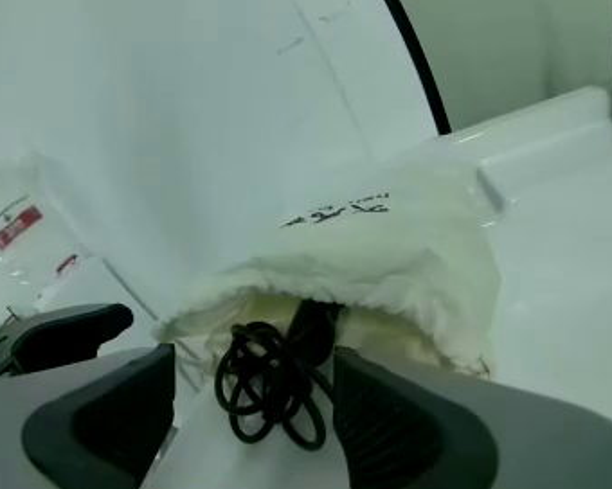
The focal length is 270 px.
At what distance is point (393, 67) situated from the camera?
29.2 centimetres

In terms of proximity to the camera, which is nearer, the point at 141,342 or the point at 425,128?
the point at 425,128

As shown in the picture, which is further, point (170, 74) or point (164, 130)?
point (164, 130)

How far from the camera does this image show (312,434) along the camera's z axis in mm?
181

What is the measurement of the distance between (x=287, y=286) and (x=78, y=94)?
0.646 meters

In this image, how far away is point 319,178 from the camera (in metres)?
0.418

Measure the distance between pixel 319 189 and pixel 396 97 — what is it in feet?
0.582

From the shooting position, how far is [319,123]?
0.361 meters

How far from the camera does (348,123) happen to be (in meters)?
0.352

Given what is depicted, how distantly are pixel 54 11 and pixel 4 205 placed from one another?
684 millimetres

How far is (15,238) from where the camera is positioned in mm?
593

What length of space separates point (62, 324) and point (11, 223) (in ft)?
2.957

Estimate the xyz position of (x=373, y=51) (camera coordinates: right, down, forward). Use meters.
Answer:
(0.091, -0.230, 0.285)

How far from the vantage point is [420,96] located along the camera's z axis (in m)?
0.306

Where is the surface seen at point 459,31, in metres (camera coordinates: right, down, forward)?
(0.269, -0.332, 0.350)

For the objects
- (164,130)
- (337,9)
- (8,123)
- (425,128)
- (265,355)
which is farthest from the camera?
(8,123)

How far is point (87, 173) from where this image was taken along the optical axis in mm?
568
